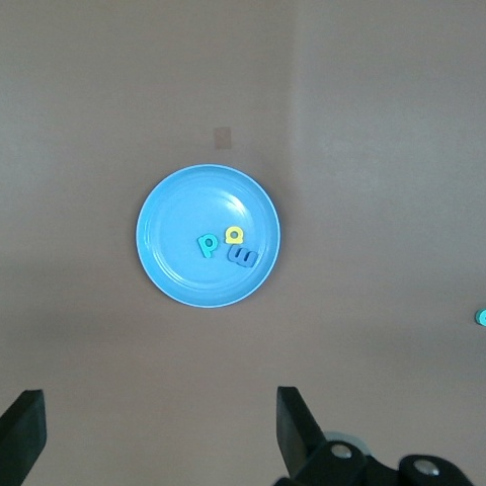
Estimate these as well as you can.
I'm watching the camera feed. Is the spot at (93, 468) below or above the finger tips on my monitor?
below
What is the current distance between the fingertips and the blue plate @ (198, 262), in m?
0.403
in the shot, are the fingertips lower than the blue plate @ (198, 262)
yes
